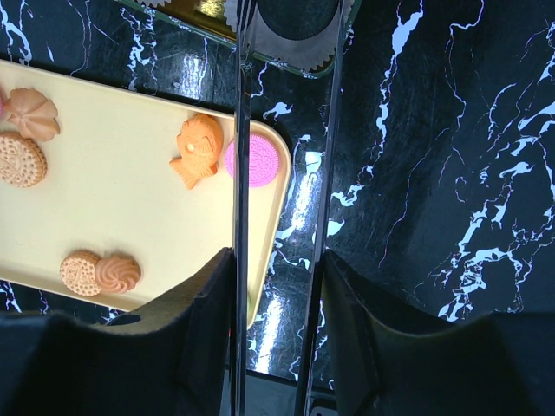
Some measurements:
Compute the distance along the gripper's forward axis from the finger tips to the yellow tray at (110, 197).
127 millimeters

For alignment with the orange cookie at (22, 158), is a left correction of the hand required?
Yep

Is the yellow tray right of the gripper or left of it?
Left

Quick check: fingertips to the orange cookie at (22, 158), along the approach axis, how far?
141 millimeters

